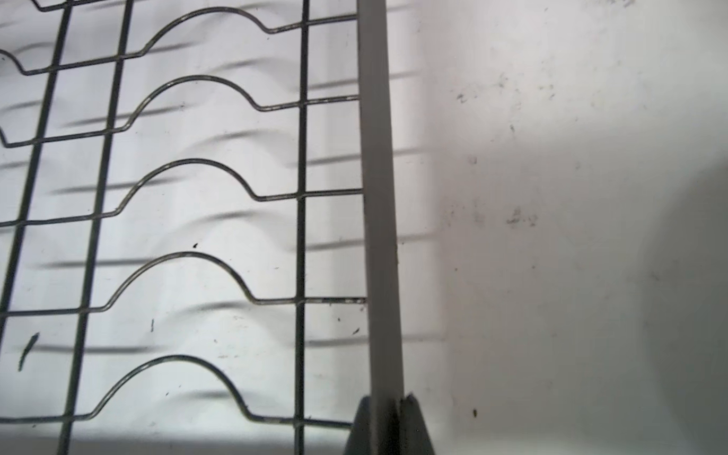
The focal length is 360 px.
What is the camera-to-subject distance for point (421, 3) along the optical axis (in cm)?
16.8

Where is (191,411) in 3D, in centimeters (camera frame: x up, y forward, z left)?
(-6.8, 15.0, 6.8)

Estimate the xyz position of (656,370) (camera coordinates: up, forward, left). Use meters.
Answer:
(-0.046, 0.119, -0.101)

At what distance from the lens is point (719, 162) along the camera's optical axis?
4.92 inches

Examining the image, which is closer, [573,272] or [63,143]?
[573,272]

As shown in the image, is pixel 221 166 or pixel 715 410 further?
pixel 221 166

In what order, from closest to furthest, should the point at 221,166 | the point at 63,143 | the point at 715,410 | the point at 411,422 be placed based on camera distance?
the point at 411,422 → the point at 715,410 → the point at 221,166 → the point at 63,143

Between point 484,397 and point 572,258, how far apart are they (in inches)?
2.31

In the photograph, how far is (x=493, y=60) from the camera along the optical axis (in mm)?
154

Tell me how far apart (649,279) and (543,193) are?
0.152ft

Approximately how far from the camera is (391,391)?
0.093 metres

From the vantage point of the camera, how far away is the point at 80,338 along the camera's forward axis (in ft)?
0.537

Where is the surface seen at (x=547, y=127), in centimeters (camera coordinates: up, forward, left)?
(3.9, 14.3, -7.7)

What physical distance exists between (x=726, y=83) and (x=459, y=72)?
104 mm

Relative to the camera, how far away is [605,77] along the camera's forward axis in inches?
5.55

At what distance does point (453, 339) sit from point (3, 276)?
0.205 m

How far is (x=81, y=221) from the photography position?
0.568 feet

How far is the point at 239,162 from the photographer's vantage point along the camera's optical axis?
161 millimetres

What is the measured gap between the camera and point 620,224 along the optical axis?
0.130 m

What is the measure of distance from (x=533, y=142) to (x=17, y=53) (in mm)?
273

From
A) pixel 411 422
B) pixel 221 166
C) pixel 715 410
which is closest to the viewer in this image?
pixel 411 422

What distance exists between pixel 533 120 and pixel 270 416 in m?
0.154

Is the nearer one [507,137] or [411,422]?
[411,422]
